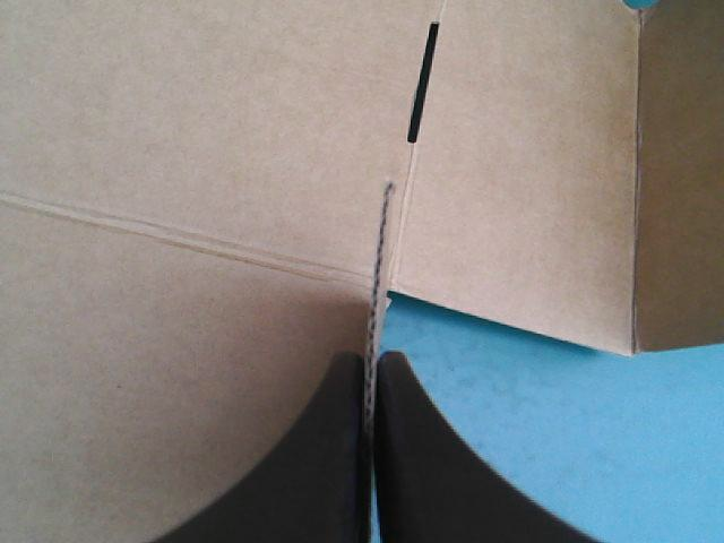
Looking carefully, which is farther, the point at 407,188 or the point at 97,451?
the point at 407,188

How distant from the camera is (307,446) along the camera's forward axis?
0.268 feet

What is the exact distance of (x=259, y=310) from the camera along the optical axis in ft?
0.659

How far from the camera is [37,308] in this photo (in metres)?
0.183

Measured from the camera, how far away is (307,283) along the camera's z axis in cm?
20.8

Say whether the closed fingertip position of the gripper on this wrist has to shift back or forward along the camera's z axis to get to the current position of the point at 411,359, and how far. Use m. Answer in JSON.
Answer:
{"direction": "forward", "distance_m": 0.089}

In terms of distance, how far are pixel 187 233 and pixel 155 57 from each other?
7.0 cm

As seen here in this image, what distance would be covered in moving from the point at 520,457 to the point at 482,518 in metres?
0.164

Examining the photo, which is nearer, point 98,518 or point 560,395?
point 98,518

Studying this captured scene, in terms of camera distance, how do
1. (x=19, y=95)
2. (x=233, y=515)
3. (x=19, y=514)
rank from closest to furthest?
1. (x=233, y=515)
2. (x=19, y=514)
3. (x=19, y=95)

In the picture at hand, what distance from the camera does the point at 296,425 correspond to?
0.088 m

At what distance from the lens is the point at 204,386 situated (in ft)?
0.624

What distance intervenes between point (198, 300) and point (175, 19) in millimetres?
111

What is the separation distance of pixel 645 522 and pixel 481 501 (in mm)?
195

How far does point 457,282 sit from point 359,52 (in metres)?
0.104

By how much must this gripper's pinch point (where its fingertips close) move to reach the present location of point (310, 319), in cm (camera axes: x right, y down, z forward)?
(-2.0, -0.5, 8.2)

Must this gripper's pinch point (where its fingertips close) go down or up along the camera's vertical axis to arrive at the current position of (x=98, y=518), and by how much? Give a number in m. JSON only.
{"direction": "down", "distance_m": 0.052}

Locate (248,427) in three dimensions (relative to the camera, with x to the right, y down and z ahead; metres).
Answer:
(-0.038, 0.062, 0.190)

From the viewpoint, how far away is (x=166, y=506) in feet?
0.588

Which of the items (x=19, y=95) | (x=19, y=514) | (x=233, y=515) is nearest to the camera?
(x=233, y=515)

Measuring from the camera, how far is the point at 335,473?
0.244ft

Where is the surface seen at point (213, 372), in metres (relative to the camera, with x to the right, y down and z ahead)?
(-0.051, 0.044, 0.192)

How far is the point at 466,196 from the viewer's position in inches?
9.15

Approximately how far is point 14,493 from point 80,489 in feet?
0.061

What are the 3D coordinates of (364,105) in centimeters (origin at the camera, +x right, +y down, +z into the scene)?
(0.2, -5.8, 23.1)

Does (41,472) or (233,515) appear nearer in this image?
(233,515)

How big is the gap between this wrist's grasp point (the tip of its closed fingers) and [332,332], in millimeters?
84
